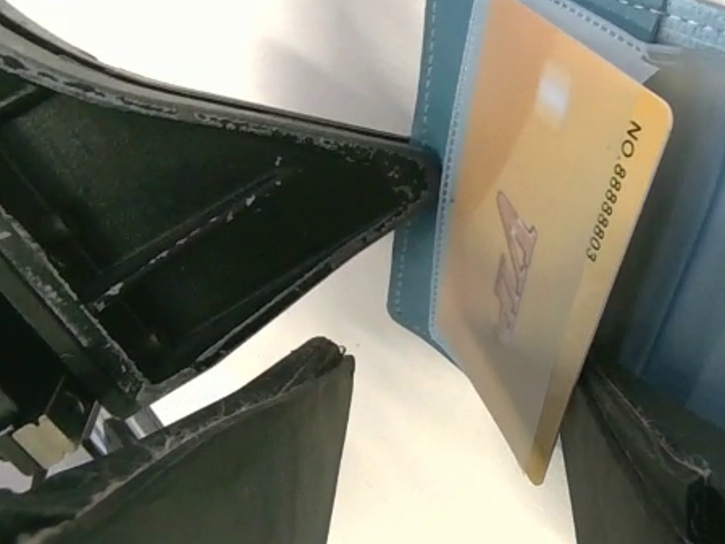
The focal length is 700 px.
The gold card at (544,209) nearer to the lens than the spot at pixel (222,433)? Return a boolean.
False
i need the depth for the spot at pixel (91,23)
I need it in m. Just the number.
0.353
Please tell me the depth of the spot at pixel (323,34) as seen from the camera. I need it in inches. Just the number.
8.0
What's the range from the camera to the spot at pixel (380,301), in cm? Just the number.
21.2
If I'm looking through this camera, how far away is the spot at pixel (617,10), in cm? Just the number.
11.4
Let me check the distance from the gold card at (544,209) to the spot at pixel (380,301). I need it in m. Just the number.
0.095
